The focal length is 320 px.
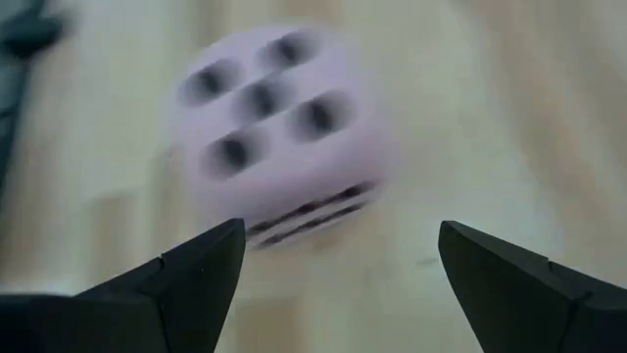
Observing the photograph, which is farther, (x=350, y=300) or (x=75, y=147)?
(x=75, y=147)

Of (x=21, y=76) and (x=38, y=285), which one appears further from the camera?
(x=21, y=76)

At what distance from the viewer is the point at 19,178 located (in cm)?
20.7

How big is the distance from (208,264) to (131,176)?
0.154 meters

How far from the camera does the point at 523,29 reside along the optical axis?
8.48 inches

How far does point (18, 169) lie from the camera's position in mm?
210

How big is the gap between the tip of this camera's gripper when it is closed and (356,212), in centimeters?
7.3

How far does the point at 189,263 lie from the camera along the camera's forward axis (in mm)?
72

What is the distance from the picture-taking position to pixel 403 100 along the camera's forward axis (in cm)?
20.4

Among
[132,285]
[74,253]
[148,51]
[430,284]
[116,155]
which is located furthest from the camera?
[148,51]

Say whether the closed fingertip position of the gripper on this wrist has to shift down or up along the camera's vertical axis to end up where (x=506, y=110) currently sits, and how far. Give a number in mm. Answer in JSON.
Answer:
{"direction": "up", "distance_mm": 60}

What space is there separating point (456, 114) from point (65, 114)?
0.264 m

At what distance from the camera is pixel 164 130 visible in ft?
0.691

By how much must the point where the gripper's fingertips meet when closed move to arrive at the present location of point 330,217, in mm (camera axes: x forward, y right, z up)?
(68, -1, -3)

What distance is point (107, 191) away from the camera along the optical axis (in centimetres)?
19.9

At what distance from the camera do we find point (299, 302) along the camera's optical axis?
6.57 inches

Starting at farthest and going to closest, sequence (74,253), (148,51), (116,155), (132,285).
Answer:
(148,51), (116,155), (74,253), (132,285)

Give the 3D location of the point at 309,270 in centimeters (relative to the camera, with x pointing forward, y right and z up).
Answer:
(17.2, -0.3, -5.0)

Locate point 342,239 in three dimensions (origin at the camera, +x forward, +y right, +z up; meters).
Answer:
(0.177, 0.016, -0.034)

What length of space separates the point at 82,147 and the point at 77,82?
0.056 meters

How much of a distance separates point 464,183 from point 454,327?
77 mm

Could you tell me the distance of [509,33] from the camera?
0.215 metres

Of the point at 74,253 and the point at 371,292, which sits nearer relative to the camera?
the point at 371,292

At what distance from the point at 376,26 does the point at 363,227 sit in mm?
145

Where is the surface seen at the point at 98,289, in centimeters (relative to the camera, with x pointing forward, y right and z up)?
(6.1, -4.1, -2.1)

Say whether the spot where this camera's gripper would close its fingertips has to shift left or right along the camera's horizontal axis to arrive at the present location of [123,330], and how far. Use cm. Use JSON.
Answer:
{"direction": "left", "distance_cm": 4.1}

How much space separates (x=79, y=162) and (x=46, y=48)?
0.365ft
